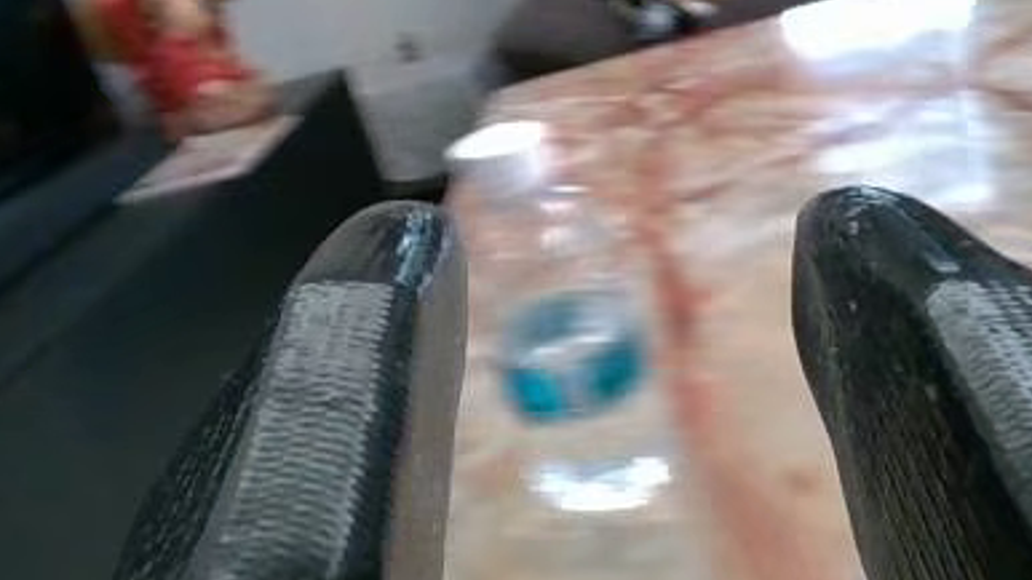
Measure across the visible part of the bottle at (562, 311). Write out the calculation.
Physical size ≈ 13.9 cm
Edges: (514, 123), (614, 511)
Apparent size = √((614 − 514)² + (511 − 123)²) = 401 px
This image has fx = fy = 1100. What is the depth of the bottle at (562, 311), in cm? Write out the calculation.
Distance from the camera = focal length × physical size ÷ apparent size = 1100 × 13.9 ÷ 401 = 38.1 cm
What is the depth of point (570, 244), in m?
0.359
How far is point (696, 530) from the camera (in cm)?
35.9
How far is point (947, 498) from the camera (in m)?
0.066
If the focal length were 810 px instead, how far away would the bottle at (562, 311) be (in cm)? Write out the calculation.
Distance from the camera = focal length × physical size ÷ apparent size = 810 × 13.9 ÷ 401 = 28.1 cm
